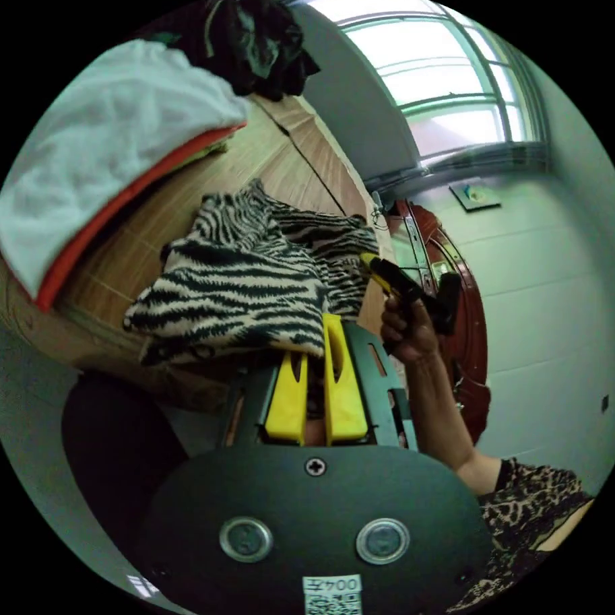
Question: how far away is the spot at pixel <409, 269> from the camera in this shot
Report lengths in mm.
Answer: ~1732 millimetres

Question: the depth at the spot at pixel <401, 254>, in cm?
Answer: ~183.6 centimetres

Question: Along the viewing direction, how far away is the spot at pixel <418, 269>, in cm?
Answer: ~169.5 centimetres

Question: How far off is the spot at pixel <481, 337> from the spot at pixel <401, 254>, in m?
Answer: ~1.133 metres

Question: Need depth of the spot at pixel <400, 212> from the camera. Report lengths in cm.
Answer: ~219.3 centimetres

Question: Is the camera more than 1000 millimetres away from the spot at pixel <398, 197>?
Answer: yes

